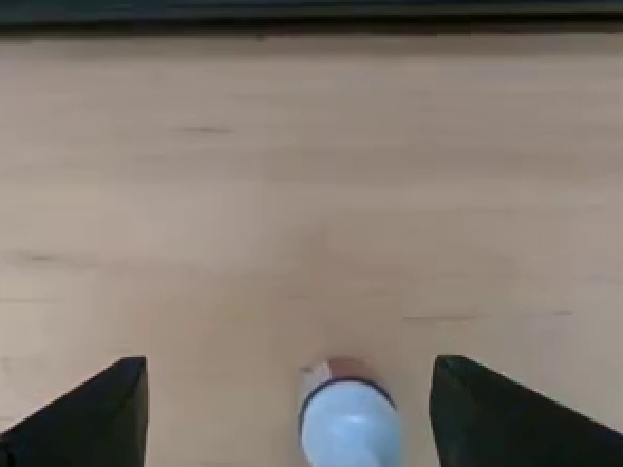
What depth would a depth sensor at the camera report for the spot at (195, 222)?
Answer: Along the camera's viewing axis, the spot at (195, 222) is 15.4 cm out.
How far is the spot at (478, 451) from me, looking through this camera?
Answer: The image puts the spot at (478, 451) at a depth of 8.0 cm.
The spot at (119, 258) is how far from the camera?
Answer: The spot at (119, 258) is at a depth of 15.3 cm.
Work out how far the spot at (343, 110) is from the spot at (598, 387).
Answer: The 3D distance between the spot at (343, 110) and the spot at (598, 387) comes to 8.3 cm.
